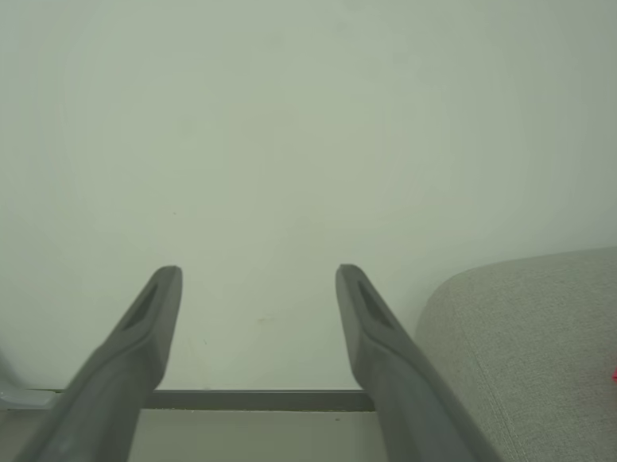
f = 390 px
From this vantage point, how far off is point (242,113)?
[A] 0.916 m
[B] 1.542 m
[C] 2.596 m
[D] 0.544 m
D
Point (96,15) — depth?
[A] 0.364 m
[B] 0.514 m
B
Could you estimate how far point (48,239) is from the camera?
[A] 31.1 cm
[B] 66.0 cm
B
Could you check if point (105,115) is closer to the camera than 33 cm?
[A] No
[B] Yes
A
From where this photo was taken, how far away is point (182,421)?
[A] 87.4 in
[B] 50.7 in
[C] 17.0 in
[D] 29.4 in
D
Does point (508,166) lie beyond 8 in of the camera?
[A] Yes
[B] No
A
